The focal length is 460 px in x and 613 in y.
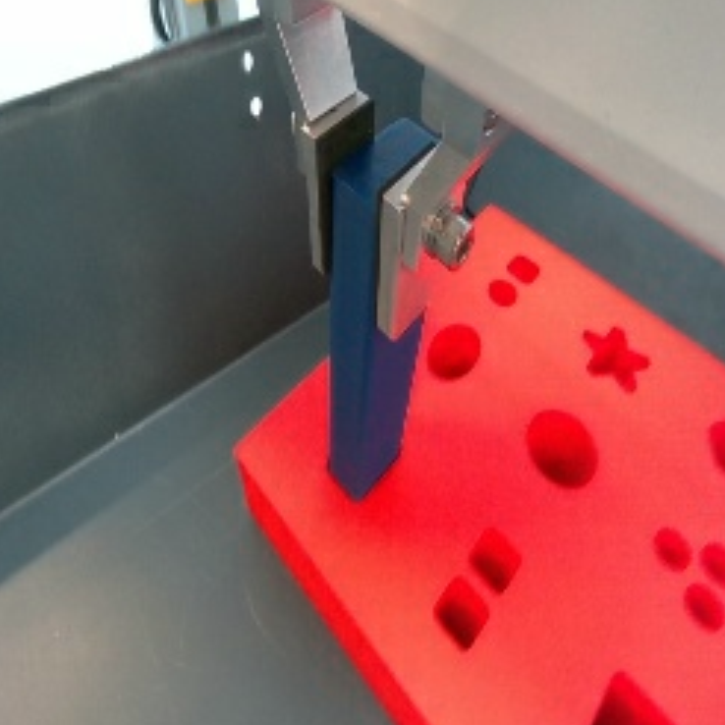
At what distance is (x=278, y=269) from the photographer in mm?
317

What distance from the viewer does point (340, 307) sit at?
0.15 metres

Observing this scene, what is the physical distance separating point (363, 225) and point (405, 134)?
0.03 metres

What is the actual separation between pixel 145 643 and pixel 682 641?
0.24 metres

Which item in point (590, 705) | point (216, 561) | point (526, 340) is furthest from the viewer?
point (526, 340)

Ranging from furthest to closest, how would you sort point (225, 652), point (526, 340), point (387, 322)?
1. point (526, 340)
2. point (225, 652)
3. point (387, 322)

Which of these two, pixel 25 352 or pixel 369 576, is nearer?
pixel 369 576

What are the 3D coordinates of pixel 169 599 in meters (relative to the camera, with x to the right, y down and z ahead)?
(-0.102, 0.094, 0.239)

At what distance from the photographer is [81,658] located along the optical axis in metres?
0.22

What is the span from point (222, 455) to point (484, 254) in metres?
0.20

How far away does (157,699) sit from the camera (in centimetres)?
21.5

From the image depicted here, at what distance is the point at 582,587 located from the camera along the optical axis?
20.1 cm

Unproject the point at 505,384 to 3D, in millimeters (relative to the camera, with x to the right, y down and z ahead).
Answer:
(79, 9, 256)

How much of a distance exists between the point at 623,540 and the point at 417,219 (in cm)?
16.8

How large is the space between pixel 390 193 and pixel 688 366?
0.23m

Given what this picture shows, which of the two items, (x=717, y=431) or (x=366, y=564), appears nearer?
(x=366, y=564)

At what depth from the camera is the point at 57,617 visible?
231 millimetres

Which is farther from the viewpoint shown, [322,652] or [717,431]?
[717,431]

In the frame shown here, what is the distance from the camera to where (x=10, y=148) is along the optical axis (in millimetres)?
208

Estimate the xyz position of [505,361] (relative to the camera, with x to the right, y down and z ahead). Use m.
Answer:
(0.081, -0.001, 0.264)

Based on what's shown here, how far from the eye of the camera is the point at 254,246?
30.1cm

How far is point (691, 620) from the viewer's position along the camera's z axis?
0.644 feet

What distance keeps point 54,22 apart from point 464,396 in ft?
0.96
